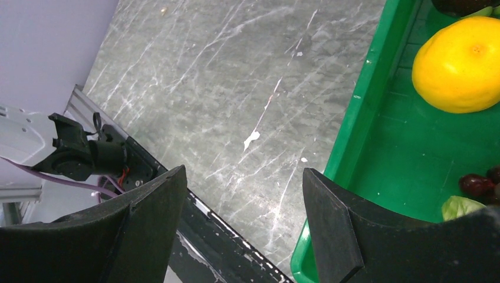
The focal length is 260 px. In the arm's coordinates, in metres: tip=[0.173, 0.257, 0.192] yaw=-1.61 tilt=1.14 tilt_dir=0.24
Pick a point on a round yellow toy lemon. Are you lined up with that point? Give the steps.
Round yellow toy lemon: at (455, 72)
Where the gripper would land, going straight down: (330, 181)
Gap right in the picture ≈ 0.121 m
Gap up in the picture ≈ 0.081 m
Picture right, in the arm's axes = (cos(yaw), sin(yaw)) = (cos(-1.61), sin(-1.61)) = (-0.039, -0.999)
Picture up, in the arm's axes = (-sin(yaw), cos(yaw)) = (0.999, -0.039)
Move = gap right · picture right + gap up · picture up = 0.121 · (-0.039, -0.999) + 0.081 · (0.999, -0.039) = (0.076, -0.124) m
Target = tip + move = (0.173, 0.257) + (0.076, -0.124) = (0.249, 0.133) m
Length of the move = √(0.076² + (-0.124)²) = 0.145 m
Lined up (within 0.02 m)? 0.145 ≥ 0.02, so no
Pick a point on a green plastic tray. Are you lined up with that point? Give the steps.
Green plastic tray: at (408, 145)
Where the gripper would land, going straight down: (330, 181)
Gap right in the picture ≈ 0.084 m
Gap up in the picture ≈ 0.035 m
Picture right, in the arm's axes = (cos(yaw), sin(yaw)) = (cos(-1.61), sin(-1.61)) = (-0.039, -0.999)
Picture up, in the arm's axes = (-sin(yaw), cos(yaw)) = (0.999, -0.039)
Move = gap right · picture right + gap up · picture up = 0.084 · (-0.039, -0.999) + 0.035 · (0.999, -0.039) = (0.032, -0.085) m
Target = tip + move = (0.173, 0.257) + (0.032, -0.085) = (0.205, 0.172) m
Length of the move = √(0.032² + (-0.085)²) = 0.091 m
Lined up (within 0.02 m)? 0.091 ≥ 0.02, so no
